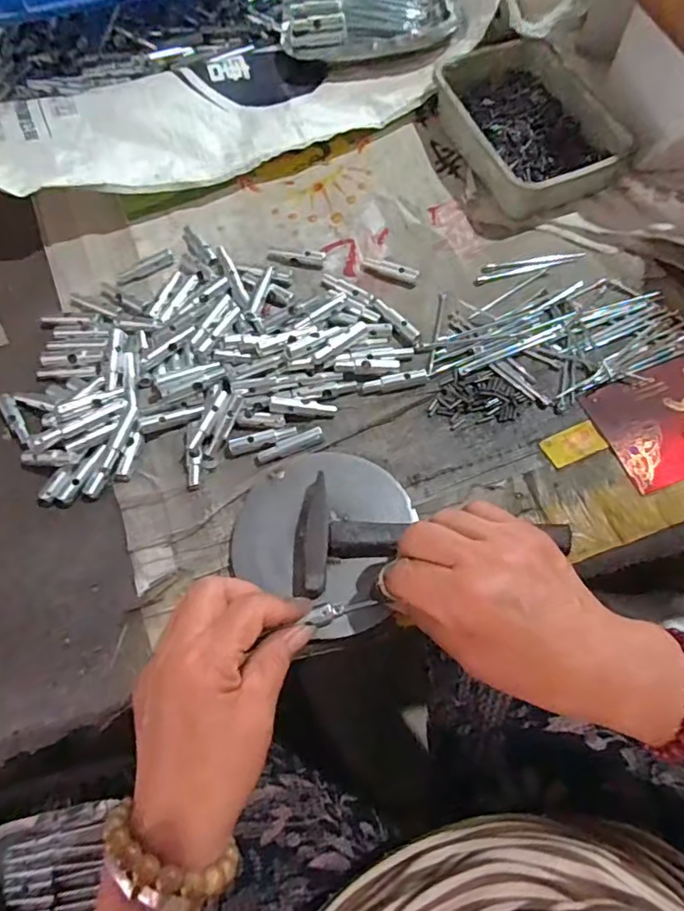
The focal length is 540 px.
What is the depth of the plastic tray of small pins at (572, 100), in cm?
49.5
